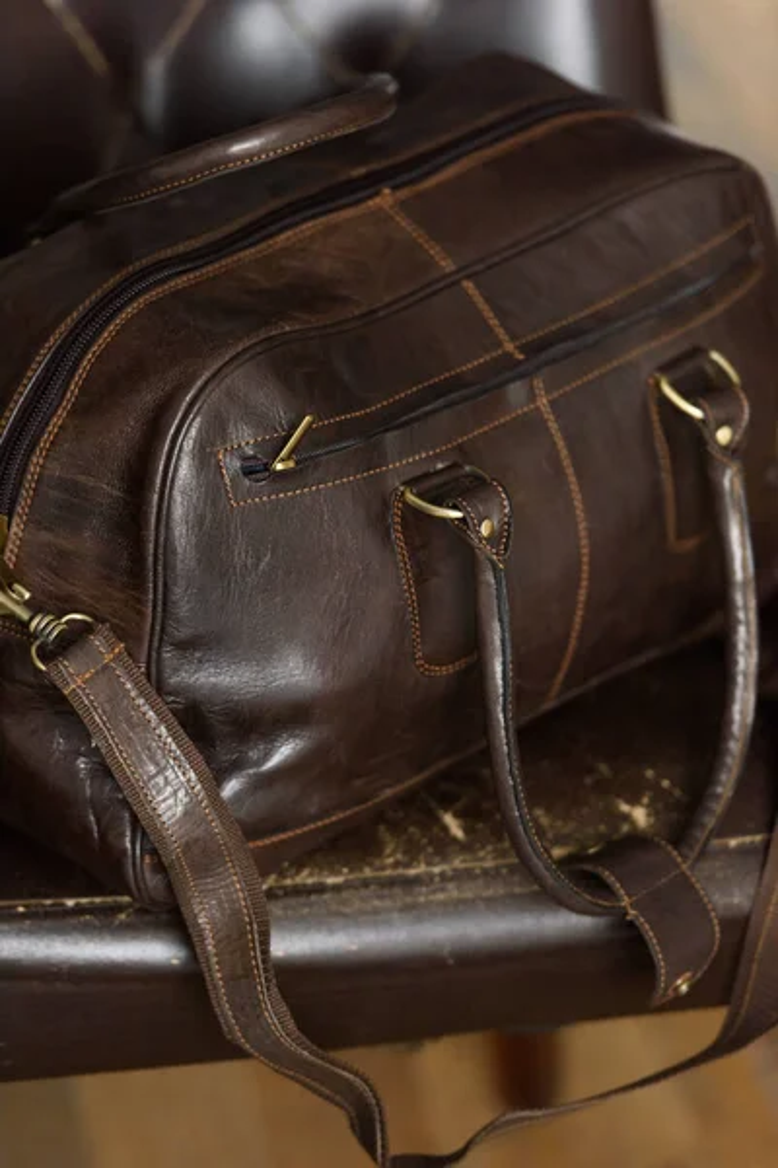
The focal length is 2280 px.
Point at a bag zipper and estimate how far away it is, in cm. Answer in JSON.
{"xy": [483, 388], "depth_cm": 96.4}
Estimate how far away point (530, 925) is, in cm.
100.2
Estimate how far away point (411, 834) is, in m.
1.010
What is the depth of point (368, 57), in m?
1.134
